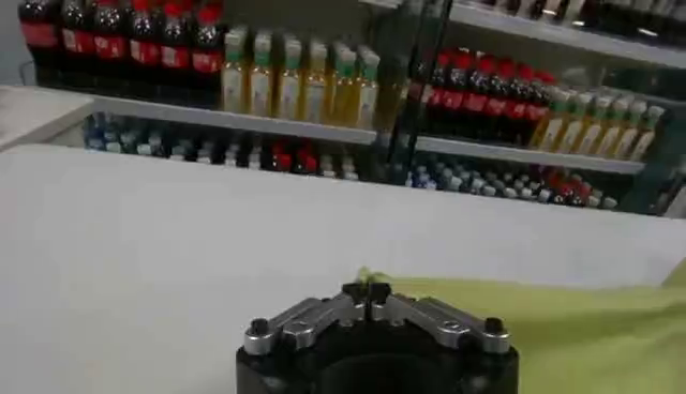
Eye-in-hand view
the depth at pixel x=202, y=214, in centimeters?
38.0 centimeters or so.
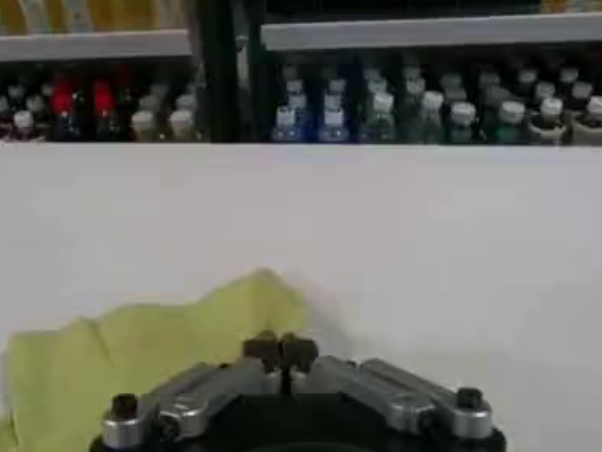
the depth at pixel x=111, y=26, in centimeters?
82.9 centimeters or so.
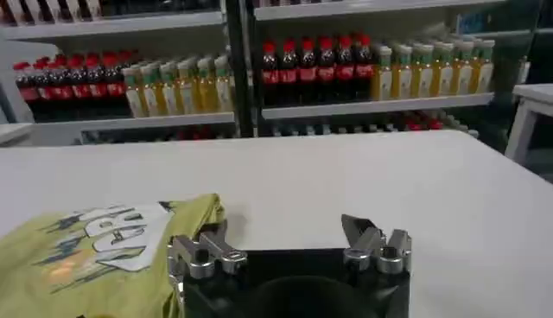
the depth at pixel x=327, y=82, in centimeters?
109.8 centimeters or so.
